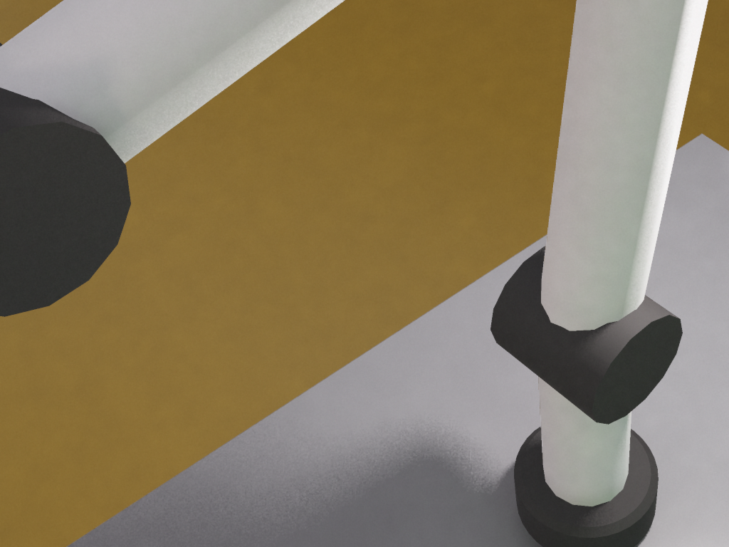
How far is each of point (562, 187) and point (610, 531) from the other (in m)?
0.219

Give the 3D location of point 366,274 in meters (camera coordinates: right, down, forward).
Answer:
(0.004, 0.002, 1.806)

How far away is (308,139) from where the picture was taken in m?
2.047

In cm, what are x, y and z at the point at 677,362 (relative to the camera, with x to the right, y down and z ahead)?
(19.0, 5.4, 67.1)

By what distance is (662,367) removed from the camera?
50.1 centimetres

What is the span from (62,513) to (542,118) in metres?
1.057

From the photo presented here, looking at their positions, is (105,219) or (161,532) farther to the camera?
(161,532)

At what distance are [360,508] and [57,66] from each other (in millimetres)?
407

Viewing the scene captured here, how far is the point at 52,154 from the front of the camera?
282 millimetres

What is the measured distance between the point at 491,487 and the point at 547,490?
52mm

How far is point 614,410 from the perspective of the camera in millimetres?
492

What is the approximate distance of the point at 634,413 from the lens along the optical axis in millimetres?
652

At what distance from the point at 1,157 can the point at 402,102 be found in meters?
1.835

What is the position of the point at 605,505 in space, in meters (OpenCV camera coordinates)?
(0.126, 0.121, 0.577)

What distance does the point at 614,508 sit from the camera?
57.6 cm

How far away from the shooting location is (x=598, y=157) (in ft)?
1.356

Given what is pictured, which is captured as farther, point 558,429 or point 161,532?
point 161,532

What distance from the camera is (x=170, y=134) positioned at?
6.941 feet

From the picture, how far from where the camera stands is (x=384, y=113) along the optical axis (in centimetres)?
206.2

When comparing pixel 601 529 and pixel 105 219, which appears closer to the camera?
pixel 105 219

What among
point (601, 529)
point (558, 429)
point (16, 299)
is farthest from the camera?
point (601, 529)

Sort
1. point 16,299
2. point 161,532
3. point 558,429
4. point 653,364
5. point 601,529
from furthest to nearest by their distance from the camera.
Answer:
1. point 161,532
2. point 601,529
3. point 558,429
4. point 653,364
5. point 16,299

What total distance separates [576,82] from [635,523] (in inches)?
10.60
